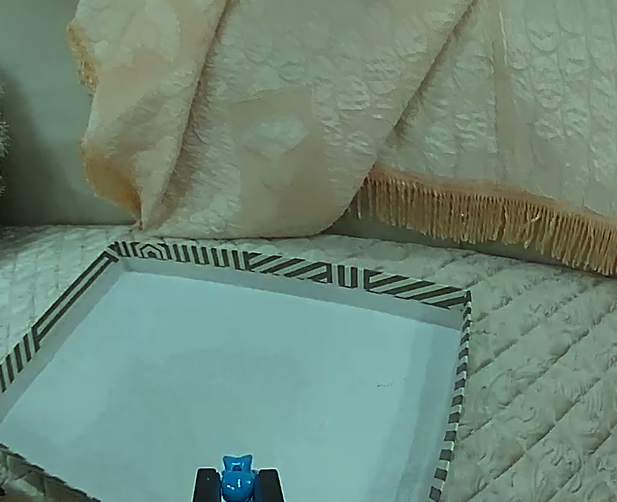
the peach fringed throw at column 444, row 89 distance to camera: 34 cm
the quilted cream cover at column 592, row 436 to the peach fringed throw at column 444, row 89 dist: 27 cm
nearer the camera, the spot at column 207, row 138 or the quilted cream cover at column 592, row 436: The quilted cream cover at column 592, row 436
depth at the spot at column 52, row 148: 54 cm
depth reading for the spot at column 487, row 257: 41 cm
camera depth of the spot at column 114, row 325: 37 cm
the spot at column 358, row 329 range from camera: 34 cm
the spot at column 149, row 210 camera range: 49 cm
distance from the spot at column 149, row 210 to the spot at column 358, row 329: 28 cm
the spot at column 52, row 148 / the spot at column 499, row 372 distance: 58 cm
